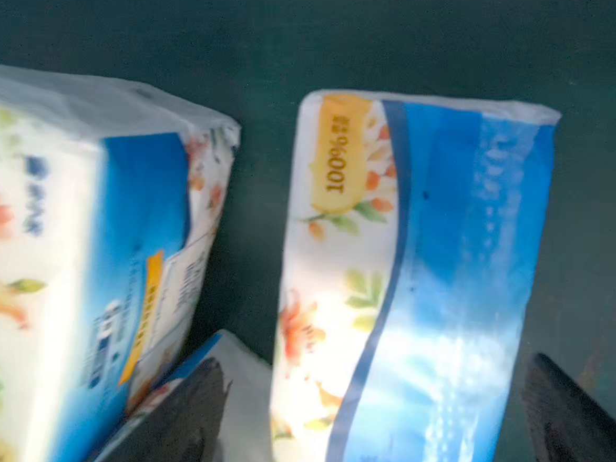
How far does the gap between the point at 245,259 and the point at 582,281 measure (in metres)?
0.179

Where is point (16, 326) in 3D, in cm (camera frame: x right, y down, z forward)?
(-8.4, 2.5, 12.3)

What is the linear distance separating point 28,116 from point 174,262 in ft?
0.230

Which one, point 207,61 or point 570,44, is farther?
point 207,61

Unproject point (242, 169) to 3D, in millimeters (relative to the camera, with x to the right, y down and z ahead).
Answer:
(-32, -31, 189)

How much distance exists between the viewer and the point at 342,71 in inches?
6.43

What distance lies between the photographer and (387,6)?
0.494 feet

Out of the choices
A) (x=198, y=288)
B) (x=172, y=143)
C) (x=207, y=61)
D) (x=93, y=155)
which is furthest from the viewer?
(x=198, y=288)

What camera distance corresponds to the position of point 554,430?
0.078 m

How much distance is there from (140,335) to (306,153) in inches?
4.29

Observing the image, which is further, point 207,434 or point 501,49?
point 501,49

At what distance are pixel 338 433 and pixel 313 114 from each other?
0.080 m

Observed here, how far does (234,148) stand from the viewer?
180mm

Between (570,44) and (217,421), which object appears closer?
(217,421)

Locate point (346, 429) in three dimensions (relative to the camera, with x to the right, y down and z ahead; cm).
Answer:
(1.2, 4.9, 10.2)

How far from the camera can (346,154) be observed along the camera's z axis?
8.4cm

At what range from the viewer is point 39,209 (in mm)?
111

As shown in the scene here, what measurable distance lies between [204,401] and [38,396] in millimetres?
65

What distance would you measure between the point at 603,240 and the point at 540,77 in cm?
8.4

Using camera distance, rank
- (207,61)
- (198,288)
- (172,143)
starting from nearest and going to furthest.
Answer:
1. (172,143)
2. (207,61)
3. (198,288)

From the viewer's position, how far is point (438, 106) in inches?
3.04

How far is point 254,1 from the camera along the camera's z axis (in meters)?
0.163

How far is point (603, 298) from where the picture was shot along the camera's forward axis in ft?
0.549
